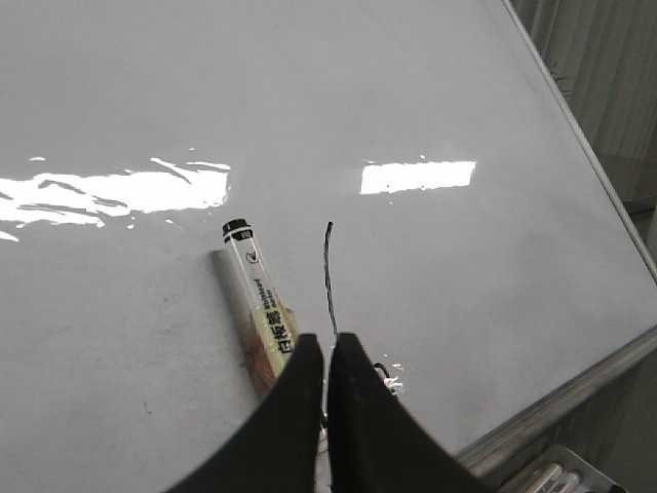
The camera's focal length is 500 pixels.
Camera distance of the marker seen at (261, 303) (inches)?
9.7in.
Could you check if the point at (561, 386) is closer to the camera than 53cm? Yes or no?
Yes.
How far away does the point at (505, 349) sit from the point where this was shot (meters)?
0.372m.
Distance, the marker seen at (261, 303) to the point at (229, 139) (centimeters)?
10.4cm.
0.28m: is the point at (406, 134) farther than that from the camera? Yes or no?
Yes.
